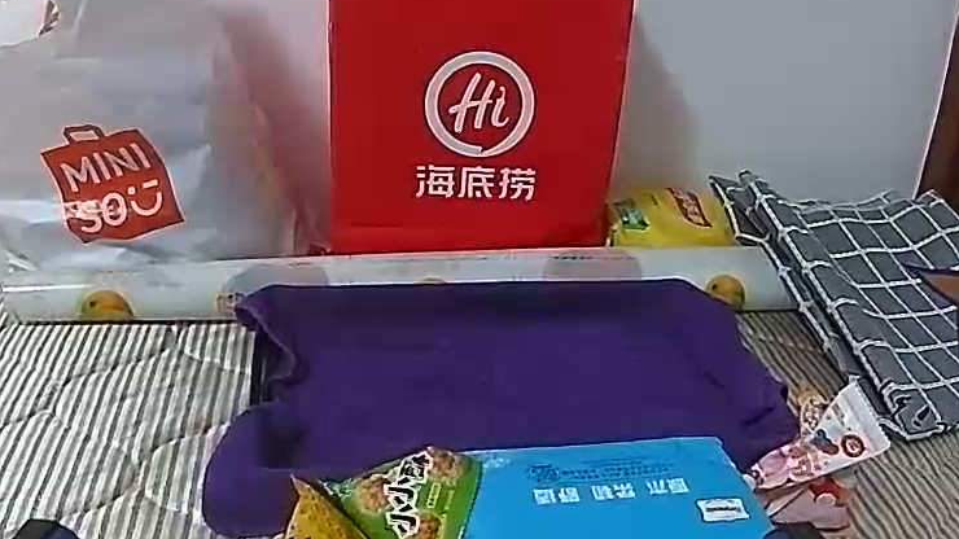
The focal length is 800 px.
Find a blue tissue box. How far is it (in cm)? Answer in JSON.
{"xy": [617, 531], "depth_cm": 34.4}
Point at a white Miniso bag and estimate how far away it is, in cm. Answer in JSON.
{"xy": [99, 122], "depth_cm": 52.1}
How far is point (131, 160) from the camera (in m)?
0.549
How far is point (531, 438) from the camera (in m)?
0.487
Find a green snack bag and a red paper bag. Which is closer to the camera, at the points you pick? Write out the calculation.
Green snack bag: pixel (408, 502), depth ≈ 35.4 cm
Red paper bag: pixel (481, 64), depth ≈ 58.2 cm
Comparison: 35.4 < 58.2
Answer: green snack bag
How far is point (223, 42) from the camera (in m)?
0.559
